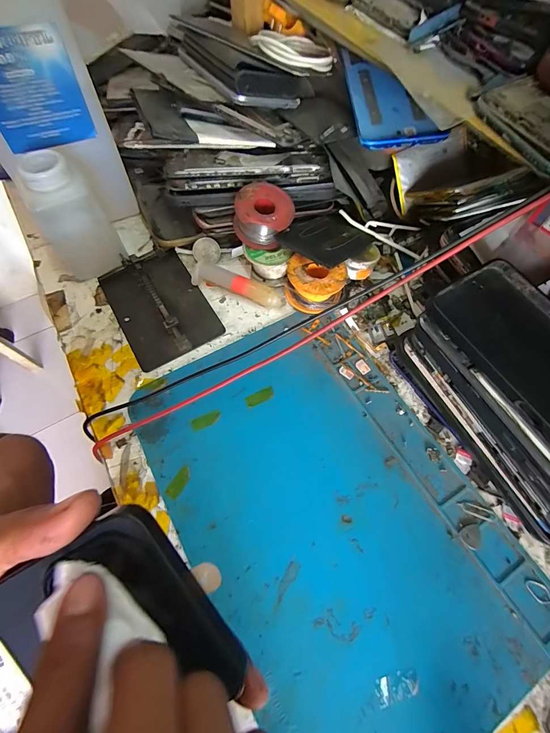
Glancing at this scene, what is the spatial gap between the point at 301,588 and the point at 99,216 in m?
0.324

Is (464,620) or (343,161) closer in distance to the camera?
(464,620)

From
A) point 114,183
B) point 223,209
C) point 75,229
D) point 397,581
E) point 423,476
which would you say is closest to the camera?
point 397,581

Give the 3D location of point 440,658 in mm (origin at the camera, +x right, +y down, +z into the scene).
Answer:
(101, 178, 201)

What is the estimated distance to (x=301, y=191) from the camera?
31.0 centimetres

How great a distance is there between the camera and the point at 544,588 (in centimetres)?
21.7

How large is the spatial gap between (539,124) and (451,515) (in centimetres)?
24.7

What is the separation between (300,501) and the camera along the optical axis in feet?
0.785

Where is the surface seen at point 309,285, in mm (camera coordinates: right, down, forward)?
(30, -70, 285)

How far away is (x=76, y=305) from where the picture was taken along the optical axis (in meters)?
0.310

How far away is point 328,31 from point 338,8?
0.048 ft

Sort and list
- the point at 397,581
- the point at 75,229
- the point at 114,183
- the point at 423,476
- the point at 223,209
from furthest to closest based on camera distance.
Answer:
the point at 114,183, the point at 223,209, the point at 75,229, the point at 423,476, the point at 397,581

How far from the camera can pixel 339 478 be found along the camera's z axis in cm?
24.6

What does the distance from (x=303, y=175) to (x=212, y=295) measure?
0.464 feet

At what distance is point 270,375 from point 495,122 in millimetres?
220

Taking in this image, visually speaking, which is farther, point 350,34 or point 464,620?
point 350,34

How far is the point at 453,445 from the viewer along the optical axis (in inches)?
10.21

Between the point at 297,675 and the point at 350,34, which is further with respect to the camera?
the point at 350,34

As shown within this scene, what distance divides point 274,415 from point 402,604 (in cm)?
15.0

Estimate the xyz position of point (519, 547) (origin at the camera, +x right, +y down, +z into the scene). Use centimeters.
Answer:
(16.9, 12.6, 22.9)

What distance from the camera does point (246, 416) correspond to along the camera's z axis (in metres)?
0.265

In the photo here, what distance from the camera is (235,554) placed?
22.2cm

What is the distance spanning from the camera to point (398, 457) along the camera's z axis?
25.3 centimetres
